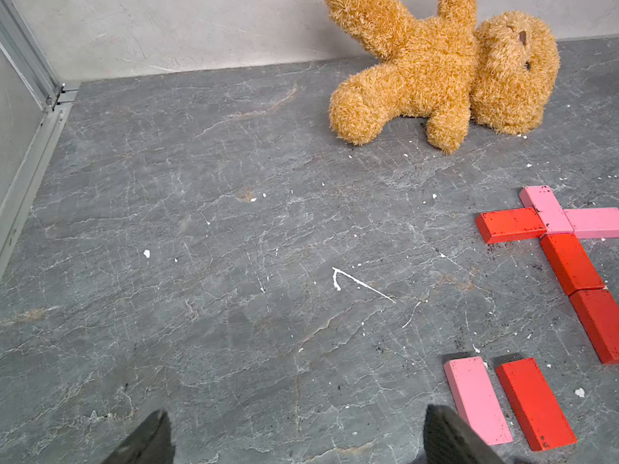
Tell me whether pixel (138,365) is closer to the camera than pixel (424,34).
Yep
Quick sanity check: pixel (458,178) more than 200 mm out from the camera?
Yep
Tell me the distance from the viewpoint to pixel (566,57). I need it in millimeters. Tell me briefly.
The depth of pixel (566,57) is 566 mm.
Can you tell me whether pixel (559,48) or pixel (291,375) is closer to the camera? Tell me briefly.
Between pixel (559,48) and pixel (291,375), the one that comes first in depth is pixel (291,375).
